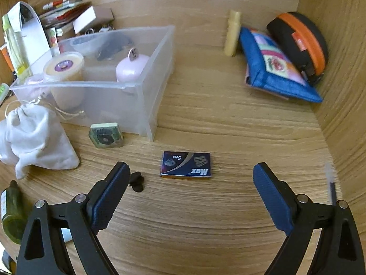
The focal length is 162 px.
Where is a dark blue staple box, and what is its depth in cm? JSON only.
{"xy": [185, 164], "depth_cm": 15.3}
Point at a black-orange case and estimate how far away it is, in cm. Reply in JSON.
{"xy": [301, 43], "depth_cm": 17.4}
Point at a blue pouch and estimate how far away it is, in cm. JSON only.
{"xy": [272, 67], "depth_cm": 19.3}
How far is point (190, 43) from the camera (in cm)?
35.5
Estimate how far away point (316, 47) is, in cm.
16.2
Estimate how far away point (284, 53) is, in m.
0.21
